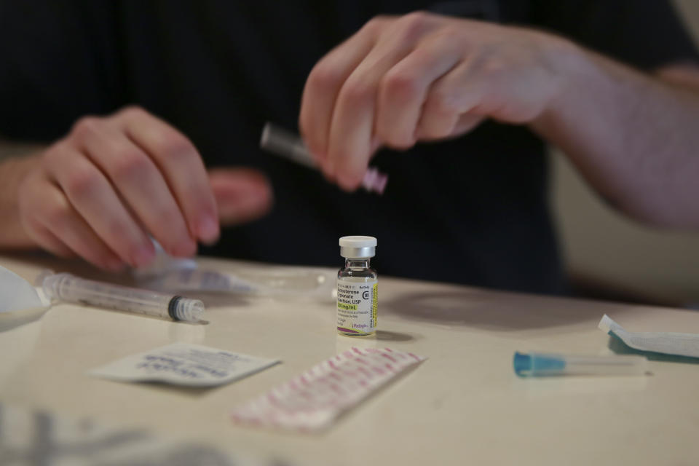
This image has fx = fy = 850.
Could you tell me whether the testosterone vial at (357, 287) would fit into a gap 4 centimeters wide? Answer yes or no.
yes
Any idea how wide the syringe at (121, 298) is? Tell me briefly.
That'd be about 1 centimeter.
Find the depth of the syringe at (121, 298). Tell me briefly.
Looks like 35 centimeters.
